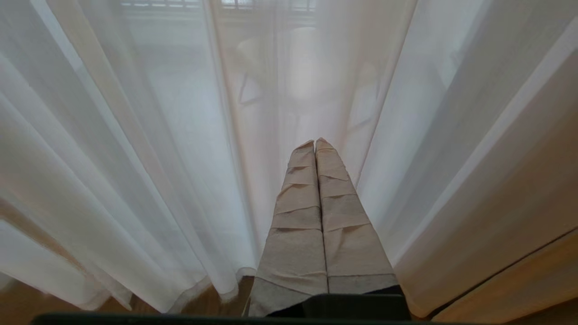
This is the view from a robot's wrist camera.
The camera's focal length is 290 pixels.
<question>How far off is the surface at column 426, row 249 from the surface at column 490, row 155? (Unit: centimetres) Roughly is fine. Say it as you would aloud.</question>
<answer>Thirty-five centimetres</answer>
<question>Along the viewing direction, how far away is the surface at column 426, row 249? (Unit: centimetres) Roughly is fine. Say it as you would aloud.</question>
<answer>Seventy-nine centimetres</answer>
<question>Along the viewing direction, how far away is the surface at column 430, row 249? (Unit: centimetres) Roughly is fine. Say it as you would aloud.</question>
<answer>Seventy-nine centimetres</answer>
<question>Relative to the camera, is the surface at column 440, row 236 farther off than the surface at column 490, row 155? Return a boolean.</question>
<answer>True</answer>
